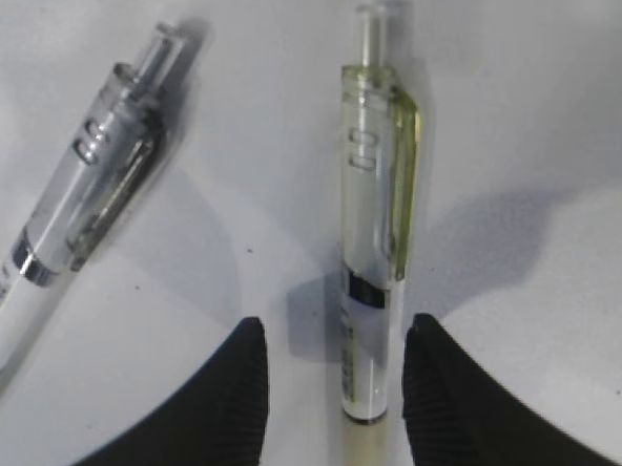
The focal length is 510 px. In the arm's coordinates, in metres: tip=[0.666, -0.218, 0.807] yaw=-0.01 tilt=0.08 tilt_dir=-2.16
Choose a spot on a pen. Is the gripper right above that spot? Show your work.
Pen: pixel (112, 153)
Going straight down, the gripper lands at: (333, 326)
Gap right in the image ≈ -0.044 m
Gap up in the image ≈ 0.042 m
Image right, in the arm's axes = (cos(yaw), sin(yaw)) = (cos(-0.01), sin(-0.01)) = (1.000, -0.010)
Image up, in the arm's axes = (-sin(yaw), cos(yaw)) = (0.010, 1.000)
Move = gap right * image right + gap up * image up = -0.044 * (1.000, -0.010) + 0.042 * (0.010, 1.000) = (-0.044, 0.042) m
Target = tip + move = (0.666, -0.218) + (-0.044, 0.042) = (0.622, -0.176) m
Distance to move = sqrt((-0.044)^2 + 0.042^2) = 0.061 m
Lined up (within 0.02 m)? 0.061 >= 0.02, so no
